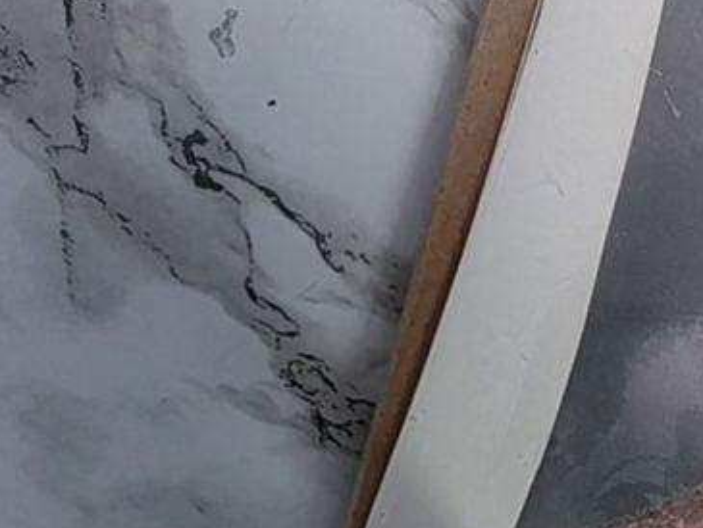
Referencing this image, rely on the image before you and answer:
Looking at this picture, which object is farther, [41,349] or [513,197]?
[513,197]

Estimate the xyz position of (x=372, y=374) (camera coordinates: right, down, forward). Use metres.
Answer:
(0.003, 0.017, 0.100)

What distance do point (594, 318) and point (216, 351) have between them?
0.064m

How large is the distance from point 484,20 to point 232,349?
70mm

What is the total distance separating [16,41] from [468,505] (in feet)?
0.335

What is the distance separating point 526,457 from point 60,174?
8.6cm

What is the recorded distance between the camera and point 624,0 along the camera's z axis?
0.379 feet

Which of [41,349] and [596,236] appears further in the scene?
[596,236]

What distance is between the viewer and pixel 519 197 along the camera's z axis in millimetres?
106

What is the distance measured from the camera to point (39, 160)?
0.283 feet

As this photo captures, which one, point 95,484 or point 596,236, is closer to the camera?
point 95,484

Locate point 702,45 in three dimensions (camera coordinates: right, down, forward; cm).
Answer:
(7.5, -4.9, 12.1)

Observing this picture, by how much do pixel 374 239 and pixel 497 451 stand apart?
40mm

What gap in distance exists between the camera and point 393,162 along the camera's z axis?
0.102 metres

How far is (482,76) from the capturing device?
105mm

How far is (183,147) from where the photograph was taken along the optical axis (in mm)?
93

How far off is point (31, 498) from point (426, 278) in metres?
0.069

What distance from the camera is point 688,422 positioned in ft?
0.376

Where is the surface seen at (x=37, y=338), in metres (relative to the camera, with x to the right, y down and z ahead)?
(-0.045, 0.010, 0.085)

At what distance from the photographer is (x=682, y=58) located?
0.119 metres

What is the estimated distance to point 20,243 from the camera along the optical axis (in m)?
0.085
